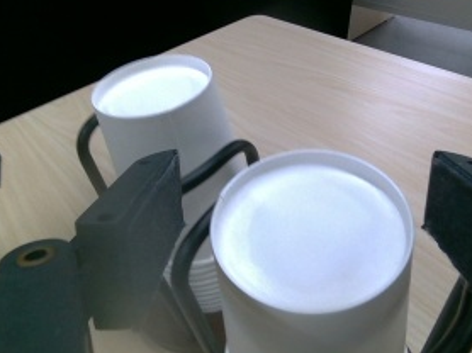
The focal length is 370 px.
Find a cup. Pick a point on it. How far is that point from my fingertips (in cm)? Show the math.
Where the fingertips would meet: at (301, 172), depth ~ 11.2 cm
Cup: at (313, 245), depth ~ 10.1 cm
Ahead = object depth - fingertip depth = 10.1 - 11.2 = -1.1 cm
Right of the fingertips ~ 0.2 cm
Down from the fingertips ~ 1.9 cm
Total distance = sqrt(ahead**2 + right**2 + down**2) = sqrt((-1.1)**2 + 0.2**2 + 1.9**2) = 2.2 cm
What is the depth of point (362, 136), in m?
0.36
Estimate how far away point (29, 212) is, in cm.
32.4
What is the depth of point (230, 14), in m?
1.05
